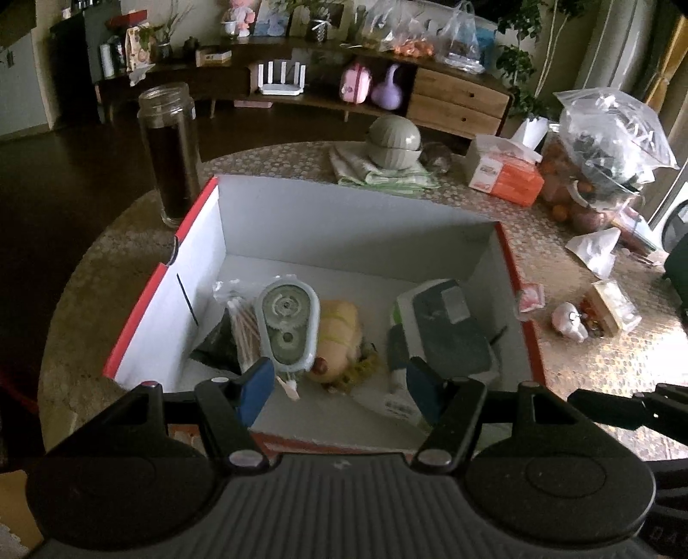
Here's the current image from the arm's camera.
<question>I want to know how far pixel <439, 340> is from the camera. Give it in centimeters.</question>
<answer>Estimated at 27 centimeters.</answer>
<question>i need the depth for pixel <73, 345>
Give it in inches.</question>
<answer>10 inches or so.</answer>
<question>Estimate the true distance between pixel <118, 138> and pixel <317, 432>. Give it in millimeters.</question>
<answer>About 2110 millimeters apart.</answer>
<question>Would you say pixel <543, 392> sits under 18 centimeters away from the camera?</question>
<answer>Yes</answer>
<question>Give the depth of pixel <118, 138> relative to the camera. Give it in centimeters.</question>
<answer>It's roughly 148 centimeters from the lens.</answer>
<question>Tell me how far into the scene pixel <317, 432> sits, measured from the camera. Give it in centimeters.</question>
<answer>Maybe 24 centimeters.</answer>
